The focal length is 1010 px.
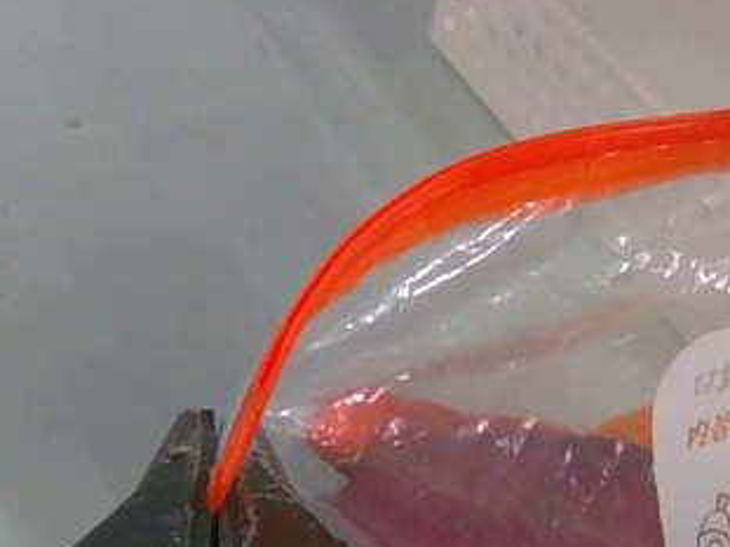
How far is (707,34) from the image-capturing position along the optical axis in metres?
0.555

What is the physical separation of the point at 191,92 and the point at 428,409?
337mm

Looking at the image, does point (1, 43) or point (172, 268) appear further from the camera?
point (1, 43)

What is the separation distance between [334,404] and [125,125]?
1.058 ft

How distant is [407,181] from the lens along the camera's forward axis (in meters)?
0.464

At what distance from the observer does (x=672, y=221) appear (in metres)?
0.179

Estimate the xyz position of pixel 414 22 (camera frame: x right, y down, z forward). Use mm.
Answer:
(23, -129, 532)

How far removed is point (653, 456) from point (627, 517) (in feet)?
0.040

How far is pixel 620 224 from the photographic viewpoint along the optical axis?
0.572 ft

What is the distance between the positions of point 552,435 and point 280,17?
380mm

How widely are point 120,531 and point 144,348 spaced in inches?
11.78

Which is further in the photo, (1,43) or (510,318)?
(1,43)

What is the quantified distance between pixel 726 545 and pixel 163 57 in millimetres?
367

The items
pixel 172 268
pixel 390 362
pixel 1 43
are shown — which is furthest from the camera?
pixel 1 43

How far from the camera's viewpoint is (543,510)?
0.185 meters

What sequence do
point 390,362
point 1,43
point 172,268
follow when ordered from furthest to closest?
point 1,43 → point 172,268 → point 390,362

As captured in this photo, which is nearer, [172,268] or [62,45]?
[172,268]

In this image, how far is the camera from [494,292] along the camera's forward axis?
6.60 inches

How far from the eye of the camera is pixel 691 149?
0.560 feet

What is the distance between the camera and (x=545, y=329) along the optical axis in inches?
6.90

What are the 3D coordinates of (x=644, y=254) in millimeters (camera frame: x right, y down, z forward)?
(46, -3, 179)

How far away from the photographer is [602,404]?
18.5cm

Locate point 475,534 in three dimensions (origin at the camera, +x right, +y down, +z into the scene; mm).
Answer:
(19, 46, 182)
